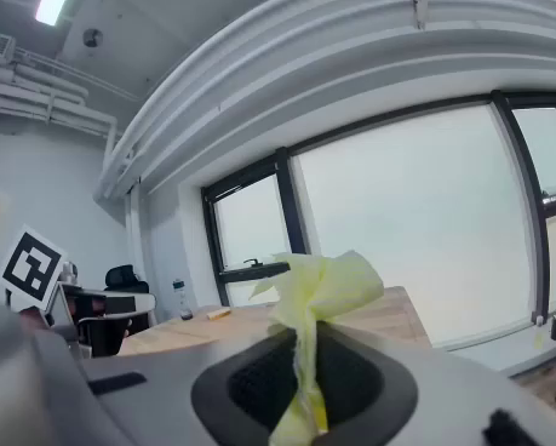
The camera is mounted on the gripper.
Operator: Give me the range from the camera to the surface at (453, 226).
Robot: 82.5 cm
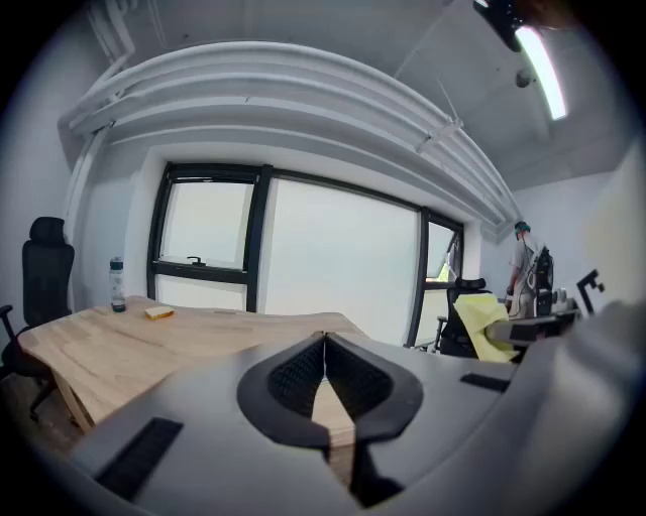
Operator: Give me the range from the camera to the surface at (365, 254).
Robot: 138.8 cm
